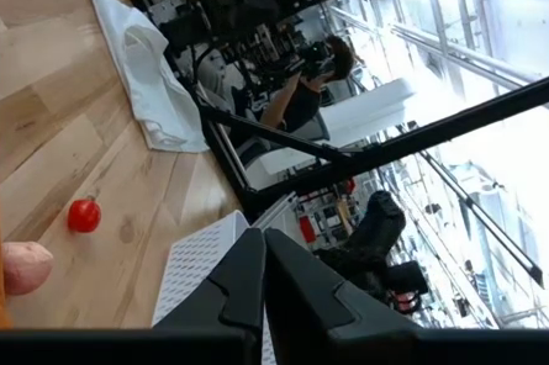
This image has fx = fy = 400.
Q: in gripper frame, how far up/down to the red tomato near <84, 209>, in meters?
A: 0.068 m down
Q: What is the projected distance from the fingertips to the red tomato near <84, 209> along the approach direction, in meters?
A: 0.180 m
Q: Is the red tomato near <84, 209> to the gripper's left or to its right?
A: left
